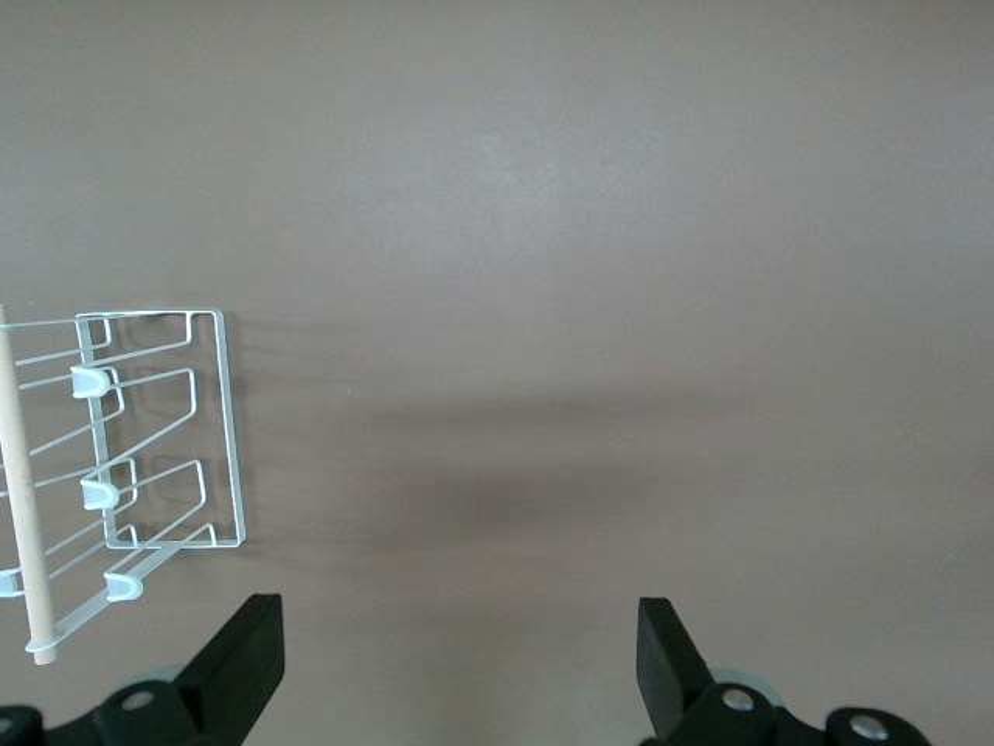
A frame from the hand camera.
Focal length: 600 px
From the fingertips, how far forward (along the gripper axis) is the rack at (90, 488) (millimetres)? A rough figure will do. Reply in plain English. Along where the gripper points, the separation between its tips and the rack is 246 millimetres.
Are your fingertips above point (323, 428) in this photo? No.
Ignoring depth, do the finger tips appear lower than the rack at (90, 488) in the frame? Yes.
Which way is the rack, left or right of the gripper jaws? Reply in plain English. In this image, the rack sits on the gripper's left.
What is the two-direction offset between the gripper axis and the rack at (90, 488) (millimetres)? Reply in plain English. To line the gripper up with the rack at (90, 488) in its own frame, it should move 275 millimetres to the left and 35 millimetres down.
